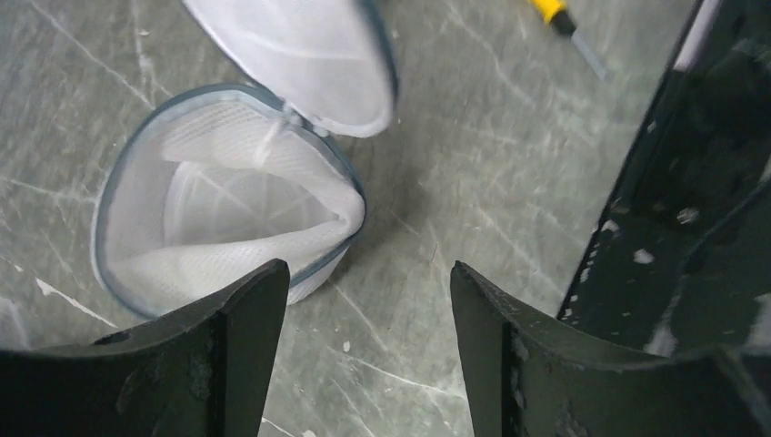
Lining my fingers up with the laundry bag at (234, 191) takes a sideways move of 129 millimeters left.
Looking down the gripper's axis, the fingertips are behind the laundry bag by 157 millimeters.
